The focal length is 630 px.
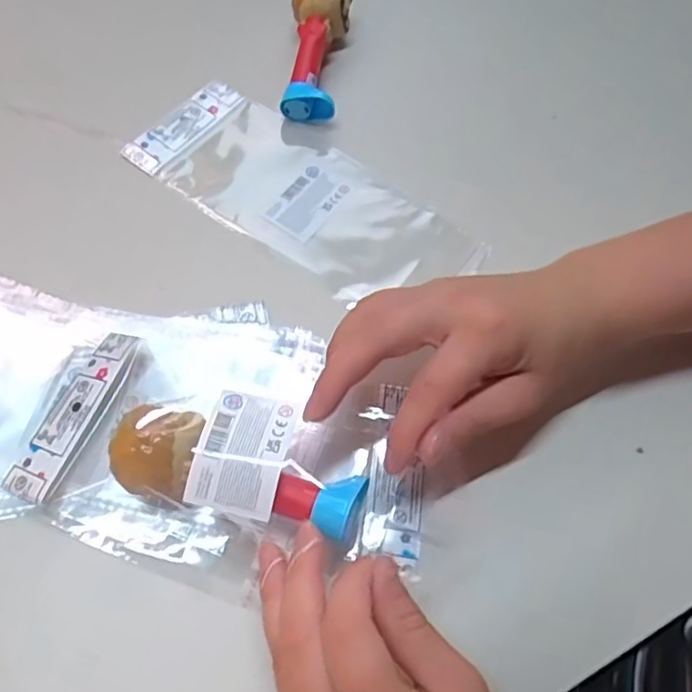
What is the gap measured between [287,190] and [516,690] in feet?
1.037

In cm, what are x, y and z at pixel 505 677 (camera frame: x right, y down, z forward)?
(7.4, 15.5, 29.9)

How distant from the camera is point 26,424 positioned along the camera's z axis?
33.3cm

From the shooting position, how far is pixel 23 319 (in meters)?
0.358

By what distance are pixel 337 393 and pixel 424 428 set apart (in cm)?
4.3

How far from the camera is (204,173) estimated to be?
421 millimetres

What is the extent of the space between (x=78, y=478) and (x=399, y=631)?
0.176 metres

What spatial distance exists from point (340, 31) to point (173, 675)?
44.2 centimetres

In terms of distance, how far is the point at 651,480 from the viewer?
355 millimetres

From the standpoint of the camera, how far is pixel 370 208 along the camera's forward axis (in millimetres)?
421

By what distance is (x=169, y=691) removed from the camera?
0.950 ft

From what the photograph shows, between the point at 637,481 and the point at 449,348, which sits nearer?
the point at 449,348

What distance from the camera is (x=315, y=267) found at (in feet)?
1.296

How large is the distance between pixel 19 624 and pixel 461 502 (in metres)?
0.223

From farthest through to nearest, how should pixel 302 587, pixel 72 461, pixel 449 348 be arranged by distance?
1. pixel 72 461
2. pixel 449 348
3. pixel 302 587

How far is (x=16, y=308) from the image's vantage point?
14.18 inches

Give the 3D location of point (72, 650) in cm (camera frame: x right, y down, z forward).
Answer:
(-12.7, 14.1, 29.0)

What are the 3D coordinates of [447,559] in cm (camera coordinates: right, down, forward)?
(5.1, 10.8, 32.2)

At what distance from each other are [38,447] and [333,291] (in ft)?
0.614

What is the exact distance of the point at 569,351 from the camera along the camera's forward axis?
308 millimetres

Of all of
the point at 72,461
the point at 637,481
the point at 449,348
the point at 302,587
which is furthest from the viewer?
the point at 637,481

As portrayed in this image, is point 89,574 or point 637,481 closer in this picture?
point 89,574

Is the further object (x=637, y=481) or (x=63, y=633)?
(x=637, y=481)
